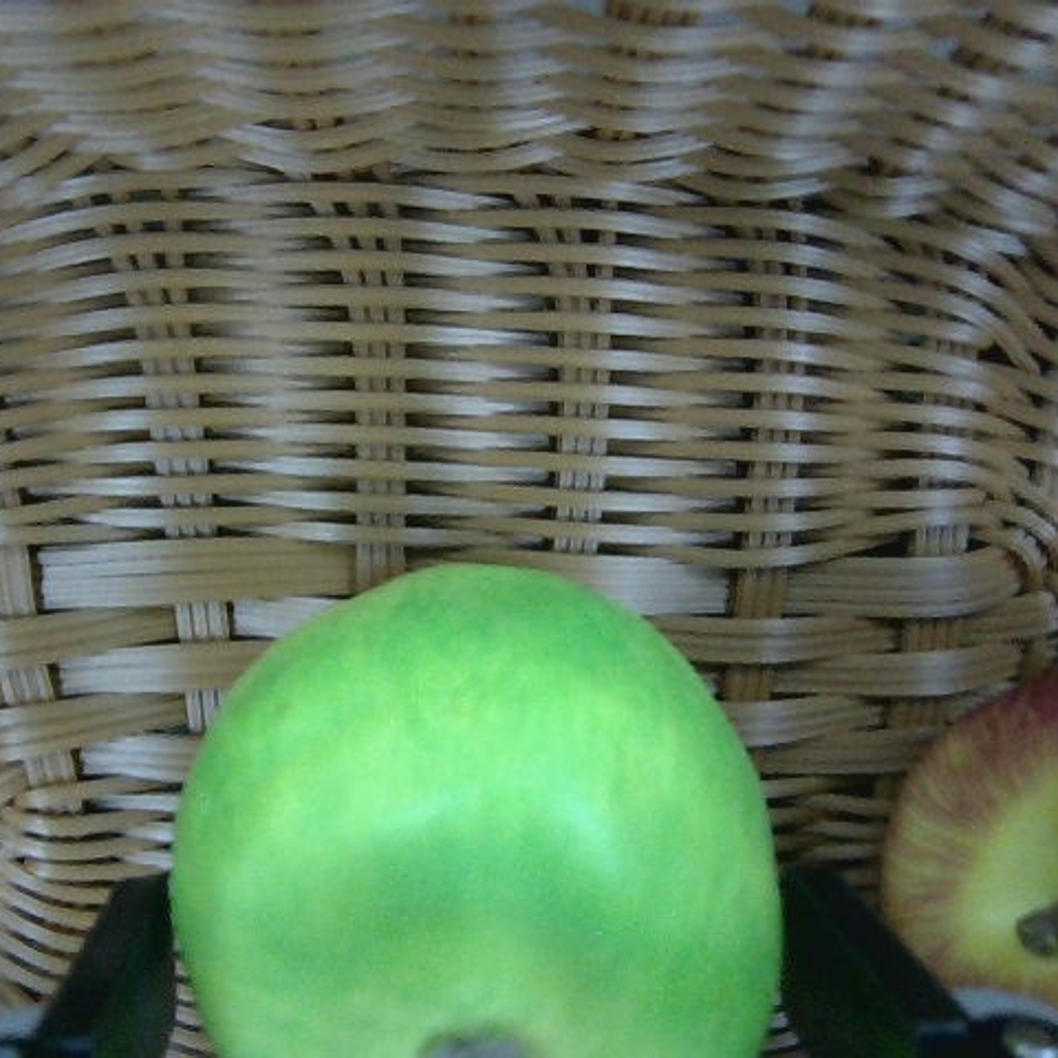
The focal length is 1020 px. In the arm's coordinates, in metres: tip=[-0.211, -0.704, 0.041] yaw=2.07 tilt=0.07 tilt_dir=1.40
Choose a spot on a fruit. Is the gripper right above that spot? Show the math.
Fruit: pixel (470, 827)
Going straight down, the gripper lands at: (453, 830)
Gap right in the picture ≈ -0.006 m
Gap up in the picture ≈ 0.029 m
Picture right, in the arm's axes = (cos(yaw), sin(yaw)) = (cos(2.07), sin(2.07)) = (-0.479, 0.878)
Picture up, in the arm's axes = (-sin(yaw), cos(yaw)) = (-0.878, -0.479)
Move = gap right * picture right + gap up * picture up = -0.006 * (-0.479, 0.878) + 0.029 * (-0.878, -0.479) = (-0.023, -0.019) m
New position = tip + move = (-0.211, -0.704) + (-0.023, -0.019) = (-0.234, -0.723) m
Length of the move = sqrt((-0.023)^2 + (-0.019)^2) = 0.030 m
Lined up (within 0.02 m)? 0.030 >= 0.02, so no
